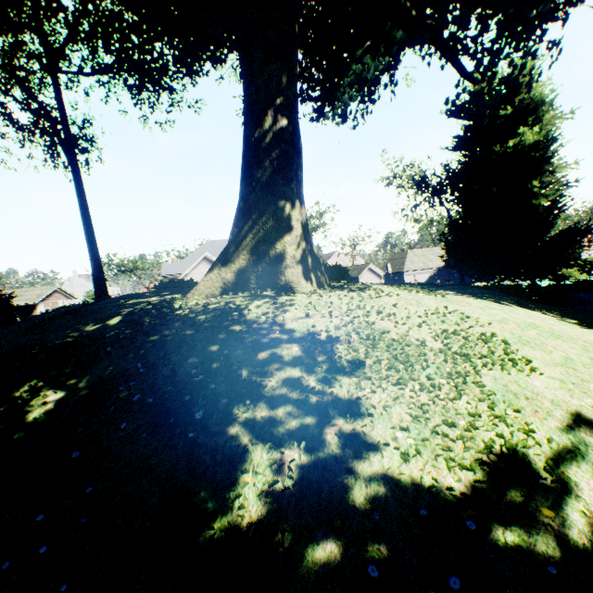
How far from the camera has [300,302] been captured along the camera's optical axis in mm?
7746

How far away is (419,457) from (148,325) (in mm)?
6566

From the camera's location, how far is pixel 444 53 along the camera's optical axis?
10.7 metres

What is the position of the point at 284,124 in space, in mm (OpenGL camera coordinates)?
(-333, 4936, -8516)

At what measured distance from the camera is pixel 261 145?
841cm

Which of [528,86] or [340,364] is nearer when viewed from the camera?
[340,364]

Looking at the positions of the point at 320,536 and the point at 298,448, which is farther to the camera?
the point at 298,448

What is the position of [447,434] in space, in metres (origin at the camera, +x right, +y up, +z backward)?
(1.85, -1.69, -3.65)

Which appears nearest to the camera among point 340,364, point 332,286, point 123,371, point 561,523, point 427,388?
point 561,523

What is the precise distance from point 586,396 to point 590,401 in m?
0.15

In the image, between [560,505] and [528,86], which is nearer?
[560,505]

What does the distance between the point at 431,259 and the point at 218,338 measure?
65156 mm

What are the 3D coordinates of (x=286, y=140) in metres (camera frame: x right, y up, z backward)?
(-0.28, 4.51, -8.57)

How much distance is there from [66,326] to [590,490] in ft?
38.5

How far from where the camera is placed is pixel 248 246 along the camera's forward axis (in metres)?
8.72

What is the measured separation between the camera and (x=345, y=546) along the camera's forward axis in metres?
2.73

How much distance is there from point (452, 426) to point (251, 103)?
925 cm

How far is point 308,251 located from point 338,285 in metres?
1.76

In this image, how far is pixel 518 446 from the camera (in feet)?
11.3

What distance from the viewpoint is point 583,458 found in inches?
127

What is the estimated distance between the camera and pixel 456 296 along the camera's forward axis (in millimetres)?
9539

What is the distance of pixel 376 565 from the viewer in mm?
2537

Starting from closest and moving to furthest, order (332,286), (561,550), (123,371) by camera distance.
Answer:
(561,550) → (123,371) → (332,286)
